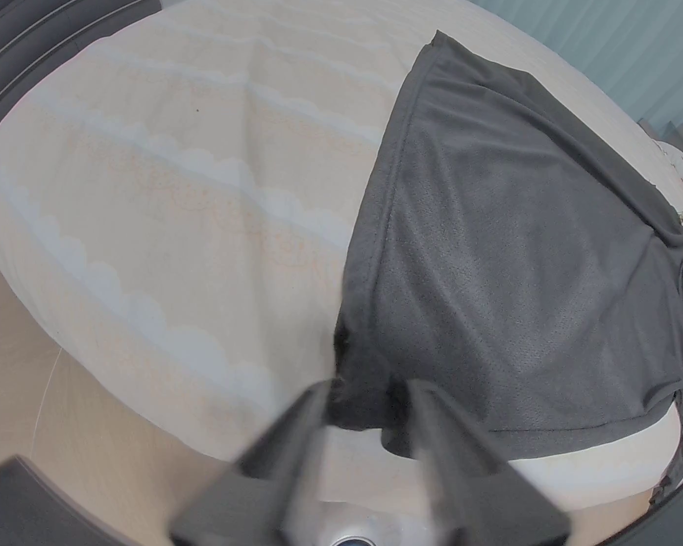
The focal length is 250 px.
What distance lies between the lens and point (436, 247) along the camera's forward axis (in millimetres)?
141

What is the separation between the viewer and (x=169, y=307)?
9.8 cm

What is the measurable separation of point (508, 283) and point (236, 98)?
0.725ft

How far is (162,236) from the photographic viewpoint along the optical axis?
10.6 cm

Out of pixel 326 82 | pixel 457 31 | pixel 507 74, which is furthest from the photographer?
pixel 457 31

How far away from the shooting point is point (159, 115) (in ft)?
0.433

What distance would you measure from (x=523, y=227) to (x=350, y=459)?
192 mm

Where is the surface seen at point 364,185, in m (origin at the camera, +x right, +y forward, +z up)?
(0.012, 0.136, 0.049)

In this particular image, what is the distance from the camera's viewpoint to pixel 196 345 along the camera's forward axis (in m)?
0.096

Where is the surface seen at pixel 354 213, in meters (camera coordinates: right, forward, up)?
(0.006, 0.128, 0.030)

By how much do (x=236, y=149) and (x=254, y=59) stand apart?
0.389 ft

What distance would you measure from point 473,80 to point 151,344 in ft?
1.154

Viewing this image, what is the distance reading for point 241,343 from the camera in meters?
0.099

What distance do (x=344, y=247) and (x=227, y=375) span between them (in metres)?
0.076

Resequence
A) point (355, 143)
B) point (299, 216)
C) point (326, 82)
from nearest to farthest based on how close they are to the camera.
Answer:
1. point (299, 216)
2. point (355, 143)
3. point (326, 82)

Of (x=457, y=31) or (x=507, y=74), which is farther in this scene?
(x=457, y=31)

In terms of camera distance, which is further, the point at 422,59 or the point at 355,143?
the point at 422,59

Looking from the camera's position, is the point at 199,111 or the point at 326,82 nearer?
the point at 199,111

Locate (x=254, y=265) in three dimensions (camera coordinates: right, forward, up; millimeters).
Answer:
(-38, 109, 3)

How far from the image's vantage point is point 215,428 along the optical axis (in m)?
0.091

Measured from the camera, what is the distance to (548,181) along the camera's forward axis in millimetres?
194

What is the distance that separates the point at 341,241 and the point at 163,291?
0.084 metres

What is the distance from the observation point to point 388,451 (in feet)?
0.310
